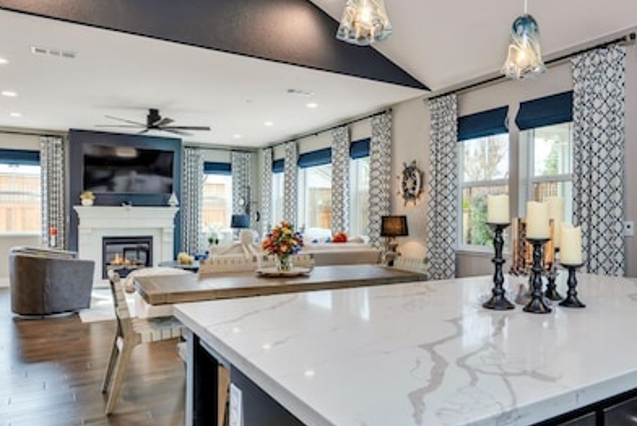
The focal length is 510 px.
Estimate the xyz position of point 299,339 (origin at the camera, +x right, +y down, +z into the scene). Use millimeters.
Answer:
(-42, 316, 1269)

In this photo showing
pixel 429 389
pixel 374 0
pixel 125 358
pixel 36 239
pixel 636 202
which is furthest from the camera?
pixel 36 239

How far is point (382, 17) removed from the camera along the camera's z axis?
1.96 meters

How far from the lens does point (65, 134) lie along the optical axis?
358 inches

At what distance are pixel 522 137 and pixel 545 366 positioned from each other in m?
4.31

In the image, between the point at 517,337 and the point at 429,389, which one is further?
the point at 517,337

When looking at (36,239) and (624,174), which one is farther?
(36,239)

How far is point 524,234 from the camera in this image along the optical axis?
5.74ft

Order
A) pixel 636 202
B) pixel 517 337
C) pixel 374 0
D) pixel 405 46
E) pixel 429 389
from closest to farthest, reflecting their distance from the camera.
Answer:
pixel 429 389 < pixel 517 337 < pixel 374 0 < pixel 636 202 < pixel 405 46

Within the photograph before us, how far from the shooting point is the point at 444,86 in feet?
18.8

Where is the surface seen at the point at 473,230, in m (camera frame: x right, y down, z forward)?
(1.77, 0.20, 5.60)

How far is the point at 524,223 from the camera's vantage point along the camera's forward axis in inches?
70.9

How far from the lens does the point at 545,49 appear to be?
443cm

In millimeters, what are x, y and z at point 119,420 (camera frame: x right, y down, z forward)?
(-1145, 1211, 3043)

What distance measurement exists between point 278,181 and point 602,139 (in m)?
7.26

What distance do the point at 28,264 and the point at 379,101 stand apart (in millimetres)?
4511

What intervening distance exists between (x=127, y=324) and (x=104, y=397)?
65 cm

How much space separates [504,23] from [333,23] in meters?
1.80

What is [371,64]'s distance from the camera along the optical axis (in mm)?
5545

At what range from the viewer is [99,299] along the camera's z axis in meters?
7.17

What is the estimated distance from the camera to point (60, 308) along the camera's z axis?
20.1 feet

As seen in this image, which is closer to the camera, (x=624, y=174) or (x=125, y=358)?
(x=125, y=358)

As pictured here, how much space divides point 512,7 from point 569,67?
0.78 m
